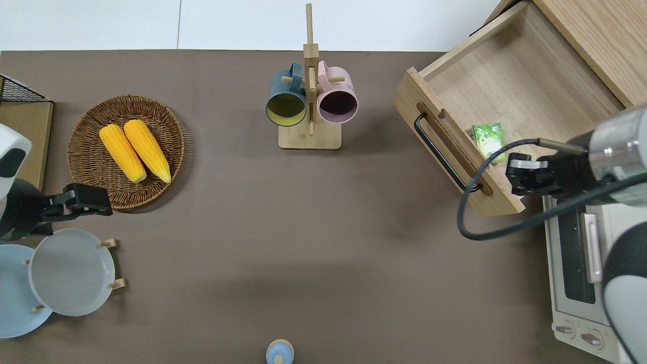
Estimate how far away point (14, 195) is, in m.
0.371
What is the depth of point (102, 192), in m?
0.474
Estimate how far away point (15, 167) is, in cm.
35.2
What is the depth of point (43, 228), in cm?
50.2
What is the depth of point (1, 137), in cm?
34.1
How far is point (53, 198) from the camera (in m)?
0.426
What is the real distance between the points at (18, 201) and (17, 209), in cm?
0.9
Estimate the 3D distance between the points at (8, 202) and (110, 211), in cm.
15.8
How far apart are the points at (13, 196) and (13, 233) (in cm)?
4.5
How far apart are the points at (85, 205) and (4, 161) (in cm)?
11.5
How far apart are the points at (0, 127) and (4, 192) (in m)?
0.065
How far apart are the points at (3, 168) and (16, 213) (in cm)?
5.9
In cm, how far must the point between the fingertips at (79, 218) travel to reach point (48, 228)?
4.3
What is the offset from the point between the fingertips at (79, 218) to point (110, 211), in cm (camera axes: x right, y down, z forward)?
4.7, -1.0, 0.0
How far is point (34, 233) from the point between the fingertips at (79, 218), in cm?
5.4
